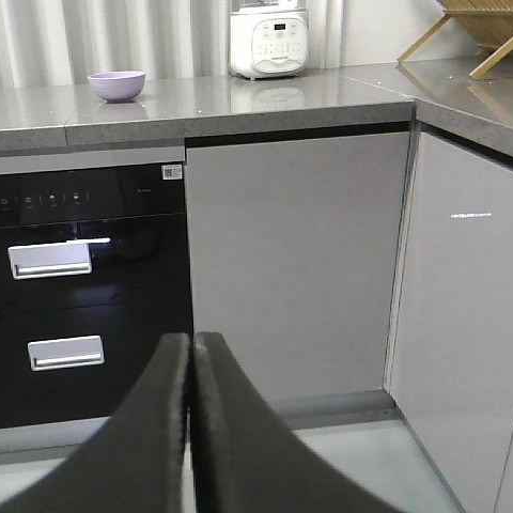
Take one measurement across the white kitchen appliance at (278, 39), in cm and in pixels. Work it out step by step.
True span ≈ 19.6 cm
Endpoints: (230, 39), (307, 39)
Span in pixels = 307 − 230 = 77 px
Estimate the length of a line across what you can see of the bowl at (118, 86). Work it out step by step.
True span ≈ 11.5 cm
Endpoints: (91, 86), (142, 86)
Span in pixels = 142 − 91 = 51 px
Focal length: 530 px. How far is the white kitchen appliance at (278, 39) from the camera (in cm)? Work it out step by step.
Distance = focal length × true span / span in pixels = 530 × 19.6 / 77 = 134.9 cm
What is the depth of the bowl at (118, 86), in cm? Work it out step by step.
Distance = focal length × true span / span in pixels = 530 × 11.5 / 51 = 119.5 cm
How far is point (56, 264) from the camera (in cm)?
113.1
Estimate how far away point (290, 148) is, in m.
1.050
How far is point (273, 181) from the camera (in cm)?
107.5
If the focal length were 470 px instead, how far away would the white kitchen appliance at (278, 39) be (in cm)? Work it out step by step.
Distance = focal length × true span / span in pixels = 470 × 19.6 / 77 = 119.6 cm
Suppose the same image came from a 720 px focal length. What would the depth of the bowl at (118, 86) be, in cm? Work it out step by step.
Distance = focal length × true span / span in pixels = 720 × 11.5 / 51 = 162.4 cm
